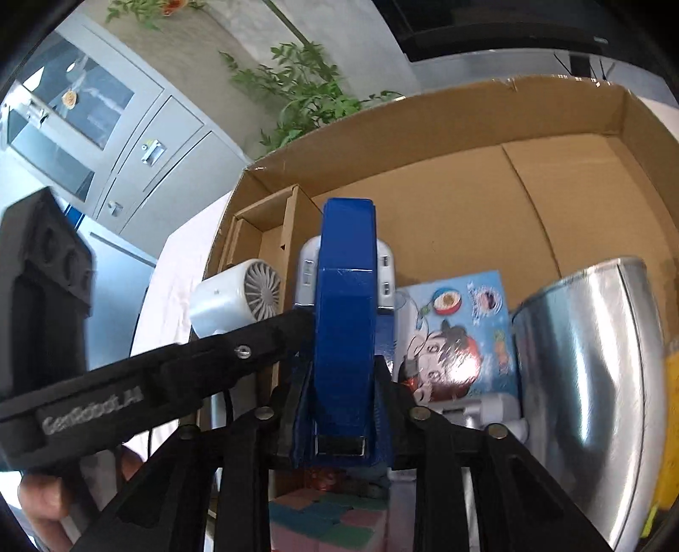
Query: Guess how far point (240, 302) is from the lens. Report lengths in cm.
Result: 15.0 cm
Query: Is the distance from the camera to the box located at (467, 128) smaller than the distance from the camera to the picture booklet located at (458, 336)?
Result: No
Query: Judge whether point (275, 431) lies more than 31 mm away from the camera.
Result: Yes
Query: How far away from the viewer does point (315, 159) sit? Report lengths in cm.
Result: 22.6 cm
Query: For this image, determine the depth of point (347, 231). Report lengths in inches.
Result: 4.8 in
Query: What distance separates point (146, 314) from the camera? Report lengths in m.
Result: 0.407 m
